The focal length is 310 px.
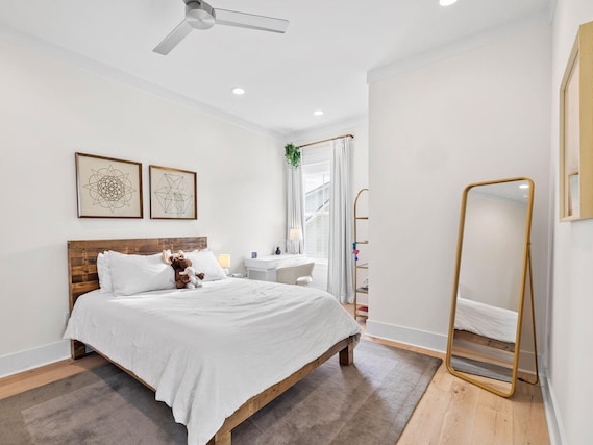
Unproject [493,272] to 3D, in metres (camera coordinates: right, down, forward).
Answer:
(1.59, 0.41, 2.61)

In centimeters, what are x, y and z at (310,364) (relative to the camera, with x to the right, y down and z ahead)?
(9, 102, 225)

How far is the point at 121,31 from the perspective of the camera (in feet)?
8.51

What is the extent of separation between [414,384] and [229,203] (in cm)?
321

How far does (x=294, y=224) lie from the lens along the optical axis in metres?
5.54

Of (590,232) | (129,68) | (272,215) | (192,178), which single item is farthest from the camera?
(272,215)

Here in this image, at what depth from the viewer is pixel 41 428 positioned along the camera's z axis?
71.7 inches

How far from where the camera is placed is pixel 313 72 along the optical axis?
341 centimetres

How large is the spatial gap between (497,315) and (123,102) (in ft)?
13.4

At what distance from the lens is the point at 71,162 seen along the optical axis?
2.86 metres

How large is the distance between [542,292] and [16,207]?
14.6 feet

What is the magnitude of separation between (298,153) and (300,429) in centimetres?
432

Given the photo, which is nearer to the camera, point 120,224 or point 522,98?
point 522,98

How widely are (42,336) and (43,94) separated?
2.18 m

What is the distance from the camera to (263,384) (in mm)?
1771

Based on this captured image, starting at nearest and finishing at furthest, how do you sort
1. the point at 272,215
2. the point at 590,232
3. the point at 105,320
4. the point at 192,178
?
the point at 590,232 → the point at 105,320 → the point at 192,178 → the point at 272,215

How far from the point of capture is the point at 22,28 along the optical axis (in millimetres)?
2510

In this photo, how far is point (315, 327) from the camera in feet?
7.63

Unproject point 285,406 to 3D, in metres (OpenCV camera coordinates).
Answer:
(-0.08, 1.25, 2.11)

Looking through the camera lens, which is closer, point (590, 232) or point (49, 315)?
point (590, 232)

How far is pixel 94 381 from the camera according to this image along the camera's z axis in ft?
7.85

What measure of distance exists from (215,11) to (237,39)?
0.76 metres
